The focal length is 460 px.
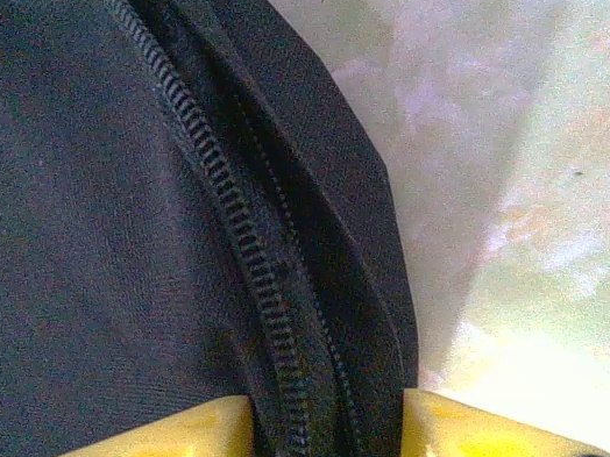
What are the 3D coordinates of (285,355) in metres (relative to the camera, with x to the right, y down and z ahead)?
(-0.003, 0.023, 0.081)

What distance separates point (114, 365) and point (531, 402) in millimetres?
145

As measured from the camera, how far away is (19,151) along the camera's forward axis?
7.48 inches

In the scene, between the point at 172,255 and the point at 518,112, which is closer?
the point at 518,112

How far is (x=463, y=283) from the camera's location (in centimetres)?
11.9

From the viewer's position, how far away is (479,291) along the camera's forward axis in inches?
4.60

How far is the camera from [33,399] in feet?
0.66

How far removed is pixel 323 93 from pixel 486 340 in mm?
81

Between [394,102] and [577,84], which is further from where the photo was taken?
[394,102]

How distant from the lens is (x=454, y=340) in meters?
0.12

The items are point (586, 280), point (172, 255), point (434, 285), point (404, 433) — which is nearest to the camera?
point (404, 433)

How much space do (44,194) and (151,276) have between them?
0.07m

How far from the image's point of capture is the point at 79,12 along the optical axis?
6.56 inches

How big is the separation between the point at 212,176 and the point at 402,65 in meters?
0.07

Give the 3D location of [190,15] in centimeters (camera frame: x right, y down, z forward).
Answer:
(-2.6, -4.8, 10.3)

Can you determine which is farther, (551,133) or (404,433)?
(551,133)

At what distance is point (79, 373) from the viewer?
18.5cm

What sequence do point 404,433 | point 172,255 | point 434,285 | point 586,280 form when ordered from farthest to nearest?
point 172,255 → point 434,285 → point 586,280 → point 404,433

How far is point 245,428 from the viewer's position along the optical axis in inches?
3.15

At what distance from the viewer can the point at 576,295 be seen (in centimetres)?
10.4

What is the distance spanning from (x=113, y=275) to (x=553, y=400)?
0.483 feet

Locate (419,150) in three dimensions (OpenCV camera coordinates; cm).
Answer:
(3.1, -2.1, 12.2)

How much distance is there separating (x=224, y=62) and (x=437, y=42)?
0.181ft
